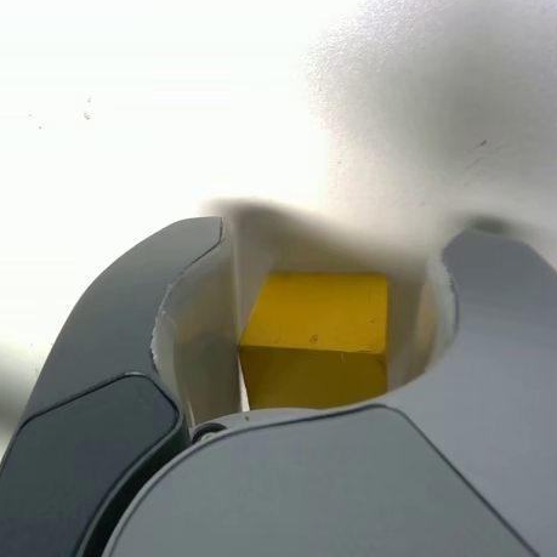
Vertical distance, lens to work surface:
14 cm
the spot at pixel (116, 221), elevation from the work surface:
0 cm
